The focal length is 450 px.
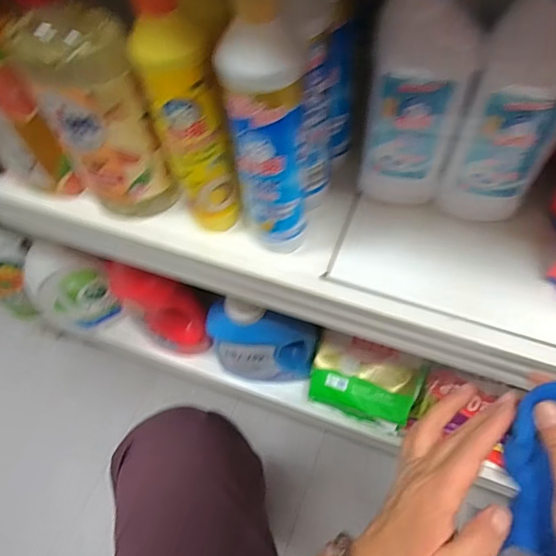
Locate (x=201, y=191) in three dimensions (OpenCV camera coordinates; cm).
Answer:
(-7.0, -8.0, 41.0)

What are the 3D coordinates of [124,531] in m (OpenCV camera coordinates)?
(-0.146, 0.241, 0.441)

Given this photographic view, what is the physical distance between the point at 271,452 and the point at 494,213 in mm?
680

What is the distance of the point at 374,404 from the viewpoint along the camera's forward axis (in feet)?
2.27

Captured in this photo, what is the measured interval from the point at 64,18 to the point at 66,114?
0.07 metres

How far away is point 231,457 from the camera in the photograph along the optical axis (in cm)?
49.1

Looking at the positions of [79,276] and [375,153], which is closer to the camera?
[375,153]

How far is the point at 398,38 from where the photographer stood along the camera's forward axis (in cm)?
32.2

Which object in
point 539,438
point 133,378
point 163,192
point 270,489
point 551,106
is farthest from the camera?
point 133,378

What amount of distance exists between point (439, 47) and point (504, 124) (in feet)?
0.27

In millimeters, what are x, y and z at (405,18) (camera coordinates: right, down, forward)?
(91, -184, 309)

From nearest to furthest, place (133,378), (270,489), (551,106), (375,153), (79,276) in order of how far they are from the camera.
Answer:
(551,106) < (375,153) < (79,276) < (270,489) < (133,378)

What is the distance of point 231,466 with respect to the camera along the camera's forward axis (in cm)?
48.2

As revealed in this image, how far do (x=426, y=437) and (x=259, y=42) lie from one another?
304 mm

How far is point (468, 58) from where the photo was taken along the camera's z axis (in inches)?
12.72

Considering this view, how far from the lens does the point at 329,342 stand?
2.409 ft

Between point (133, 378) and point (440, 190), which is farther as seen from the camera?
point (133, 378)

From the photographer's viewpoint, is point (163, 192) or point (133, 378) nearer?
point (163, 192)

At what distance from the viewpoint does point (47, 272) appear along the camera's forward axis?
742mm

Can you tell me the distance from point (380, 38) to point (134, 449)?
455mm

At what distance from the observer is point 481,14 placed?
297 millimetres

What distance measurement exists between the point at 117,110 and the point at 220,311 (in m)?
0.38

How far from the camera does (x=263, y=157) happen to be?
33.8 cm
